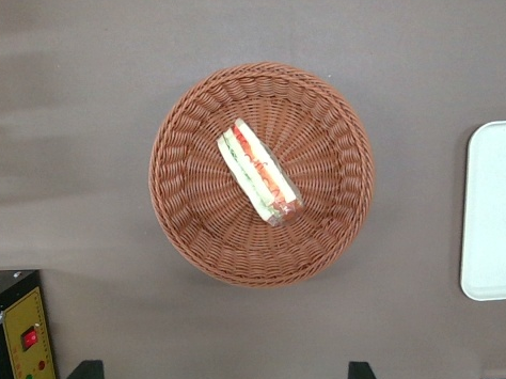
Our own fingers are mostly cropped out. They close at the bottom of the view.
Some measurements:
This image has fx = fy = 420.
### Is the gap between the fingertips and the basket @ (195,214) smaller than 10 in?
no

